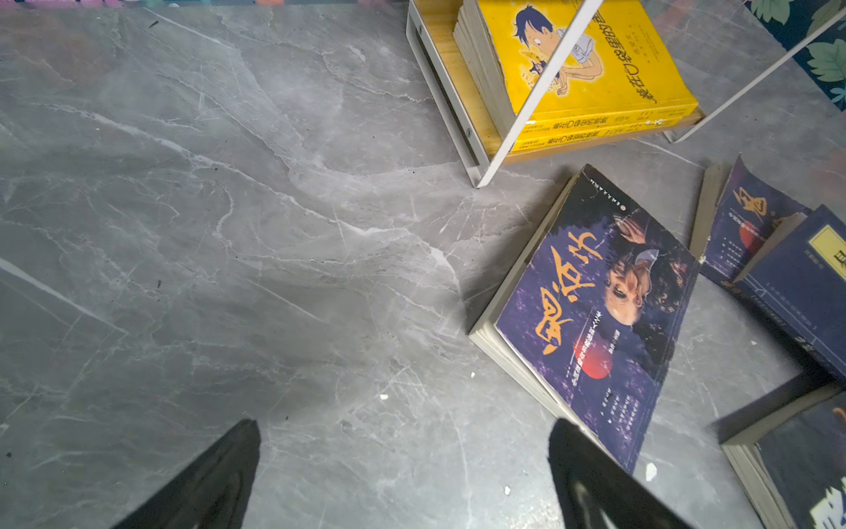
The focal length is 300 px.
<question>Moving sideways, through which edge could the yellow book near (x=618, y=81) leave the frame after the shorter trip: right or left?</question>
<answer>right</answer>
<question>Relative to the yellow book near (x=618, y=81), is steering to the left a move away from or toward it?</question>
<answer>away from</answer>
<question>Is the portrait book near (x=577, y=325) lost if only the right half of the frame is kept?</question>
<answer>no</answer>
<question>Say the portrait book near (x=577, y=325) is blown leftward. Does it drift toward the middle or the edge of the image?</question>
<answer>the middle</answer>
